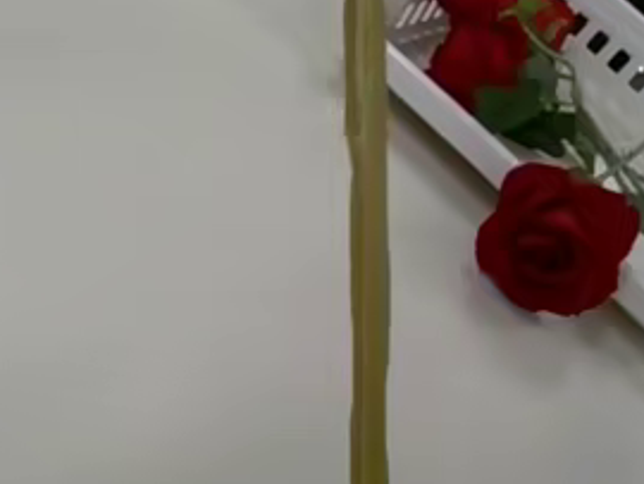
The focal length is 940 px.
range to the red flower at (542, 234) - 55.5 centimetres.
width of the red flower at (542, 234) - 8.1 centimetres.
